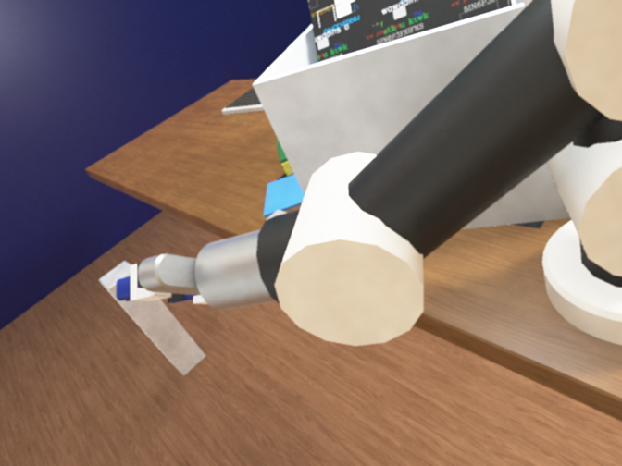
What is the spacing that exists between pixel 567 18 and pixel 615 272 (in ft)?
0.58

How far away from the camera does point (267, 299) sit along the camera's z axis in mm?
401

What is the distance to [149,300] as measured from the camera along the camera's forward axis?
1.447 feet

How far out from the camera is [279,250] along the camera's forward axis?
36.3 cm

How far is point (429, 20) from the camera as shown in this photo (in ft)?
1.65

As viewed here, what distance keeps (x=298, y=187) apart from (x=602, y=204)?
518 millimetres

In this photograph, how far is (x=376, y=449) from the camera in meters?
1.35

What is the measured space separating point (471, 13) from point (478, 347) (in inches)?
13.52

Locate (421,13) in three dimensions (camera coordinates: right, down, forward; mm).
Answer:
(123, -244, 507)

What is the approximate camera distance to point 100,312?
2.60 metres

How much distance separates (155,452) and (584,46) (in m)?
1.82

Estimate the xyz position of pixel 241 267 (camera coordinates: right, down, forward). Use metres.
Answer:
(-0.059, 0.029, 0.392)

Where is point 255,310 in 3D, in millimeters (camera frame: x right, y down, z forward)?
(-250, 347, 2088)

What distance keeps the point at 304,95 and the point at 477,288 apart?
25.9 cm

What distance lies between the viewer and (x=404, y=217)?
30.9 centimetres

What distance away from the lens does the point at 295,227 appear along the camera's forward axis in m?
0.35

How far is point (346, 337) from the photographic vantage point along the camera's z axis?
358 mm

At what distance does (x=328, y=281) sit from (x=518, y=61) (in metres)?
0.18
